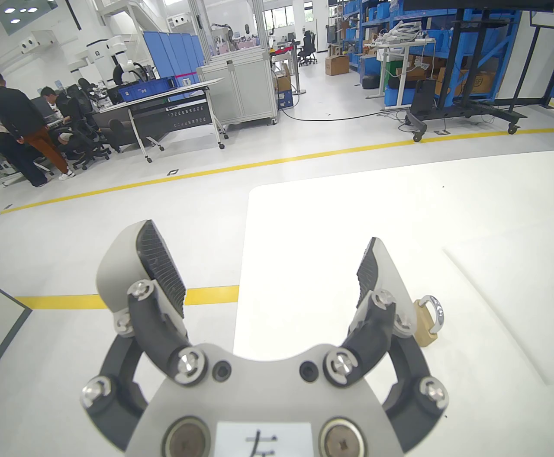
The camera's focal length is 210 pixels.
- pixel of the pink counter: Pink counter not visible
